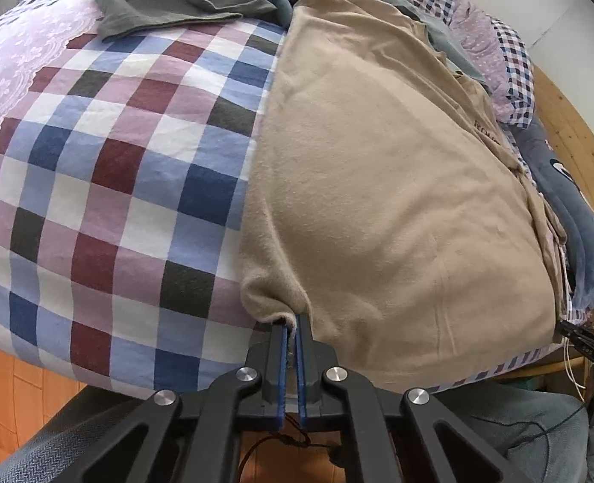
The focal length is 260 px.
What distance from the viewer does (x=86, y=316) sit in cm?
9.9

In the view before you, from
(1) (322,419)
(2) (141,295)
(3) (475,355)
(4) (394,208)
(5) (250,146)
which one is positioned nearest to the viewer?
(1) (322,419)

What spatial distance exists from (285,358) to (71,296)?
0.113 metres

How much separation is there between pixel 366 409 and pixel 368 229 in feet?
0.336

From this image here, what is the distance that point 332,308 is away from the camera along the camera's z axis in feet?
0.469

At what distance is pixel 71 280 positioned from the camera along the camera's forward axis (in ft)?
0.314

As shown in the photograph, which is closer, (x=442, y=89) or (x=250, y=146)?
(x=250, y=146)

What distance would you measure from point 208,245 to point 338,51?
22.0 cm

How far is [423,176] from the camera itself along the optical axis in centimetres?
17.8

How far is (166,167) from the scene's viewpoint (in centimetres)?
11.5

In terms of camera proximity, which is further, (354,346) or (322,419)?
(354,346)

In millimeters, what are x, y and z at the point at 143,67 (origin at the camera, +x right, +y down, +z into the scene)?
(-95, -112, 117)

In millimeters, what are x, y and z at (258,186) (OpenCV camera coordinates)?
(-19, -27, 128)

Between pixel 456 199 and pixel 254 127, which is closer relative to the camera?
pixel 254 127

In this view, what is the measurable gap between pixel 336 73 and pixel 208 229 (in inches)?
6.47

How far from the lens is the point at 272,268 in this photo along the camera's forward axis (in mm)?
123

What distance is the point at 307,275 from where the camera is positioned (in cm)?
13.7

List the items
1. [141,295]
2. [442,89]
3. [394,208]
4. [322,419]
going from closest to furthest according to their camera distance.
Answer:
[322,419] → [141,295] → [394,208] → [442,89]

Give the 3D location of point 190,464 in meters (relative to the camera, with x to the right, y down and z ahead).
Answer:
(-0.024, 0.050, 0.039)

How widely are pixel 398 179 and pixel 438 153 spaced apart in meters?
0.074

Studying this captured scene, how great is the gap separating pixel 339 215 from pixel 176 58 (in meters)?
0.150

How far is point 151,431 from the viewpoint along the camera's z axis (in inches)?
1.90

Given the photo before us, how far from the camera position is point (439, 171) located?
19.0 cm
